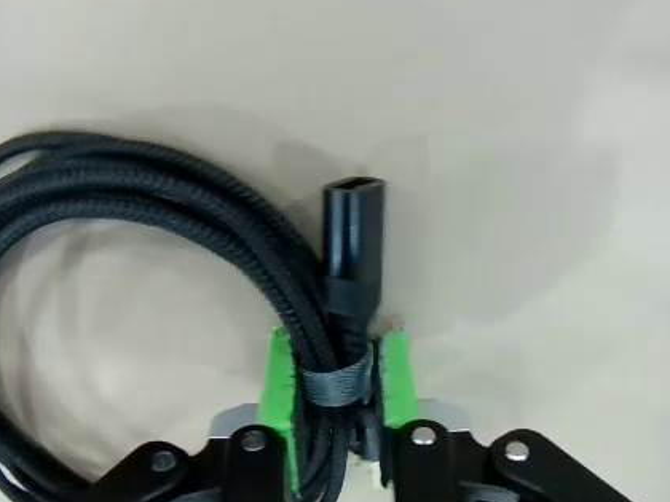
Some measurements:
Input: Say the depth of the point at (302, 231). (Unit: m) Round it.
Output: 0.14m
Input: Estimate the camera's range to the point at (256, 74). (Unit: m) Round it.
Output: 0.12m
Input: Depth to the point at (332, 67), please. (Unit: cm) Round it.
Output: 13cm
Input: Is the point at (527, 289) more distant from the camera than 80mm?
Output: Yes
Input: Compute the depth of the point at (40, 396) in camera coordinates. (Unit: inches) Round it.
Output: 6in
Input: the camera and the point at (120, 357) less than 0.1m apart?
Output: No
